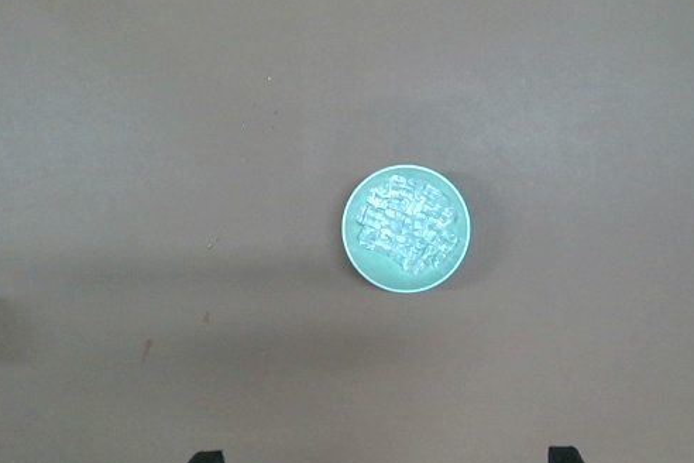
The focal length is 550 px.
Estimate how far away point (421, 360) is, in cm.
64.8
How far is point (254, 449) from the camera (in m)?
0.667
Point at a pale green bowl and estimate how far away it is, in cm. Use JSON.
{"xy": [371, 264], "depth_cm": 59.9}
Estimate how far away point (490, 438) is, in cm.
66.3
